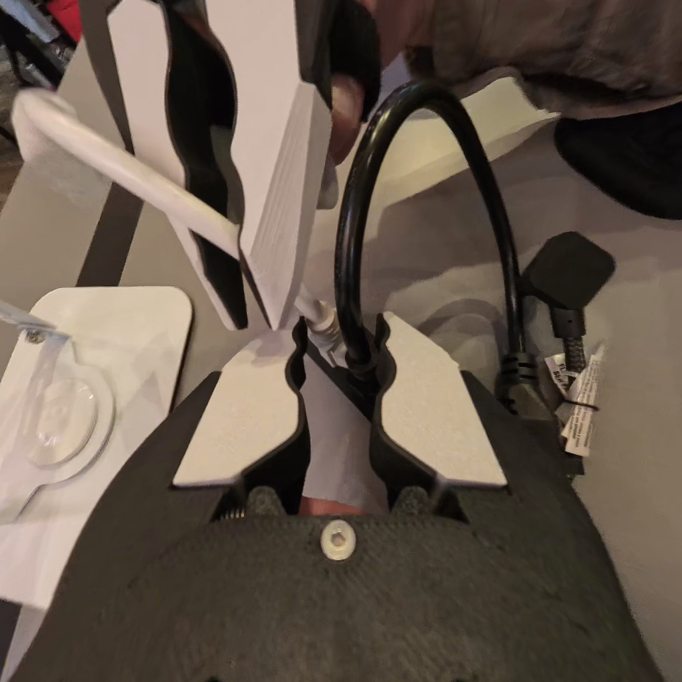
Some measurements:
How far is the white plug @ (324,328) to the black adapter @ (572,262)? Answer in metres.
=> 0.133 m
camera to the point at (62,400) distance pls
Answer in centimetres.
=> 21.7 cm
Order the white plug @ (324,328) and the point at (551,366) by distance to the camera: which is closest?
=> the white plug @ (324,328)
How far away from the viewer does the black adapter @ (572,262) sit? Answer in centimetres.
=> 14.8 cm
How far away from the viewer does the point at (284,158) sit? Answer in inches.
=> 2.9 in
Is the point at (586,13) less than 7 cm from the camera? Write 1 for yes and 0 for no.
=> 0
